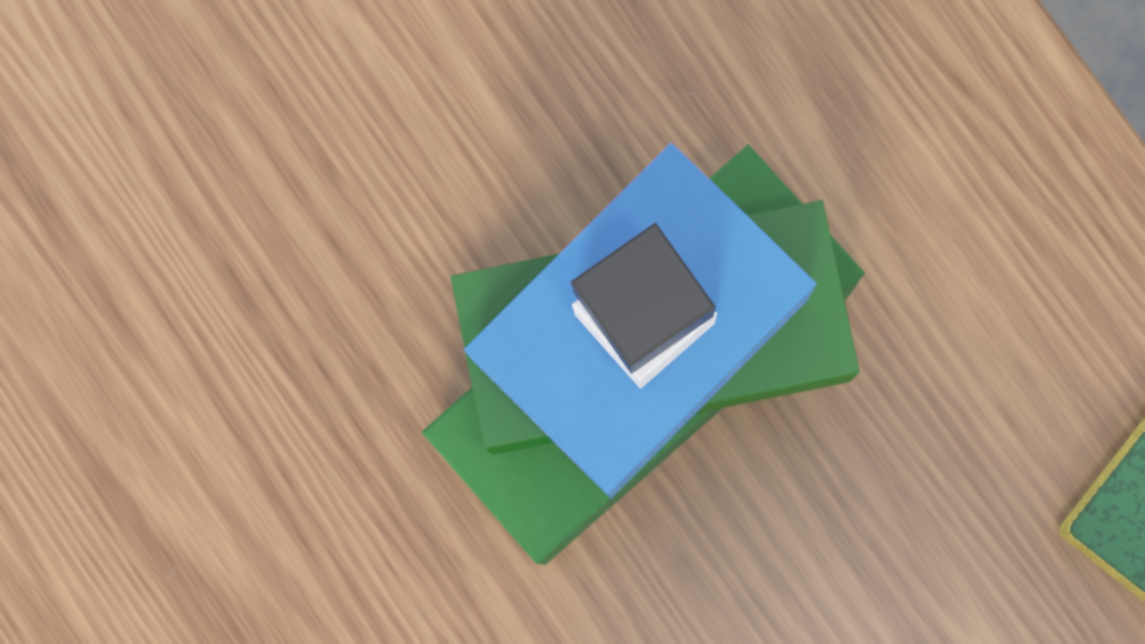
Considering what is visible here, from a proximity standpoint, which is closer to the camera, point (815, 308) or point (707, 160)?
point (815, 308)

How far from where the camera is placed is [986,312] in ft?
2.974

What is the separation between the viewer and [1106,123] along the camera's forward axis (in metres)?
0.912

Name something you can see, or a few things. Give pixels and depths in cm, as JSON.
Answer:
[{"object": "block", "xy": [587, 374], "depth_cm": 74.3}]

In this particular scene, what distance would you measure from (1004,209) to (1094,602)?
14.8 centimetres

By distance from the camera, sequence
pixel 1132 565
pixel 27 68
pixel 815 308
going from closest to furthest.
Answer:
pixel 815 308, pixel 1132 565, pixel 27 68

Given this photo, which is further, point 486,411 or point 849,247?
point 849,247

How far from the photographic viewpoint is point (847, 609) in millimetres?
897

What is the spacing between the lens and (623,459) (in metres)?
0.740

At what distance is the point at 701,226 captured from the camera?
0.747m

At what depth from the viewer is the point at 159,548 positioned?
0.908 m

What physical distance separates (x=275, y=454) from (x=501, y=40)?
0.176 metres

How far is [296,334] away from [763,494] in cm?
18.3

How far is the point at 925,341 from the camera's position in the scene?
90.6cm

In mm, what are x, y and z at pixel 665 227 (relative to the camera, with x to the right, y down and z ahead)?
(28, -29, 747)

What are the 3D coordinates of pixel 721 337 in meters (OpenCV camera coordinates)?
(0.045, 0.005, 0.743)

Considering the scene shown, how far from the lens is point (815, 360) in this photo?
790mm

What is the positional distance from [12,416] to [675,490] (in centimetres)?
24.8
